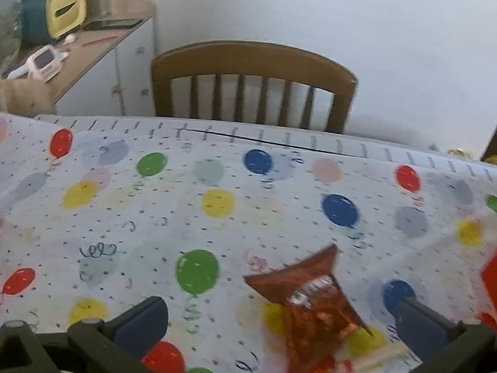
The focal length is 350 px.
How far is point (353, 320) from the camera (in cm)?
27.1
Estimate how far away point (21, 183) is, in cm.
36.3
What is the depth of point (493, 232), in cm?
41.2
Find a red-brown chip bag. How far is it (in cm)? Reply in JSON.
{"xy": [315, 317], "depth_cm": 25.9}
